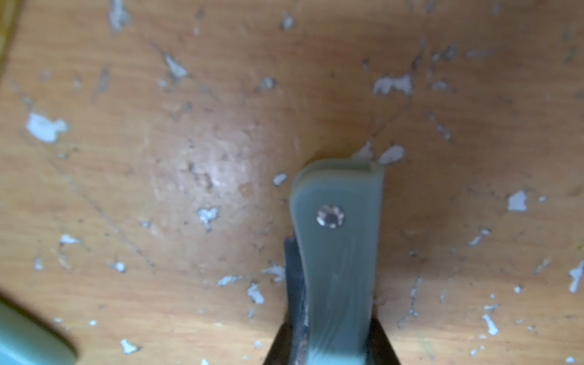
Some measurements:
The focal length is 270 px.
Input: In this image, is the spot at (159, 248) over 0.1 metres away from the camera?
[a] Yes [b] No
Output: [b] No
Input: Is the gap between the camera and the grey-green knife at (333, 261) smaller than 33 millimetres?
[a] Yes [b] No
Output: [b] No
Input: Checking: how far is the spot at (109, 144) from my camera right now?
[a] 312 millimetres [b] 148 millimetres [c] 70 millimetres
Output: [c] 70 millimetres
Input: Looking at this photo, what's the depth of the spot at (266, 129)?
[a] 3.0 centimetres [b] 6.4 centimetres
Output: [b] 6.4 centimetres
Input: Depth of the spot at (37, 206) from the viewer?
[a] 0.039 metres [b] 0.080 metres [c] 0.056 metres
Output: [b] 0.080 metres
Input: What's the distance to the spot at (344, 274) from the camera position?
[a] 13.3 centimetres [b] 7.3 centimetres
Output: [b] 7.3 centimetres
